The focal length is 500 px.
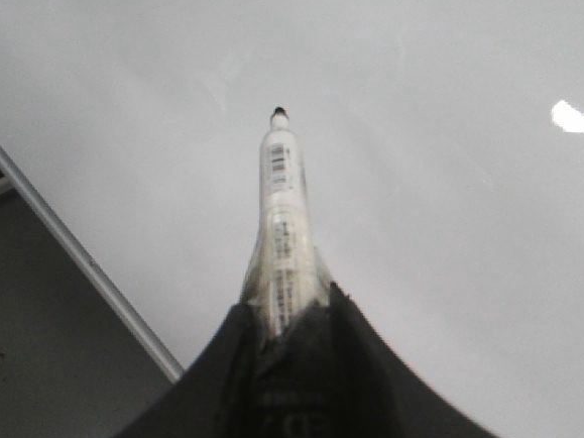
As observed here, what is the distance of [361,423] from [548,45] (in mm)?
254

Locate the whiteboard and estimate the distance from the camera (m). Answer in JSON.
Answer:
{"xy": [451, 227], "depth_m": 0.287}

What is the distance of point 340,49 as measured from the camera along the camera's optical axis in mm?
309

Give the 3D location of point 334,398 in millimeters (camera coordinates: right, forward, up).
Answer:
(6, 76, -27)

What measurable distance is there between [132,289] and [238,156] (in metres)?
0.142

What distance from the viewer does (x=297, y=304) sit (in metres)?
0.110

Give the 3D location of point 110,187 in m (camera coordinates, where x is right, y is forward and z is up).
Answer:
(-0.148, 0.403, 0.026)

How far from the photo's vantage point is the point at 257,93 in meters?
0.337

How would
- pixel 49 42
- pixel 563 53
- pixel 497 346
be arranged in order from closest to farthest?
pixel 563 53
pixel 497 346
pixel 49 42

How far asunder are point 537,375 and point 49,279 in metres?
1.072

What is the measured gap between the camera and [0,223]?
45.08 inches

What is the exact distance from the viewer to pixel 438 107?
285 mm

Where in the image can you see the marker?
[281, 206]

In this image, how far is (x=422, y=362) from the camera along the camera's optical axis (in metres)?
0.298

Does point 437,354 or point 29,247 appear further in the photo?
point 29,247

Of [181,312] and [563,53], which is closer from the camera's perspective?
[563,53]

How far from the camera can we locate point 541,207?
267 mm

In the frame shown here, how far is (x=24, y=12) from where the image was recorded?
1.403ft

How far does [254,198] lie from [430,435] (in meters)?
0.282
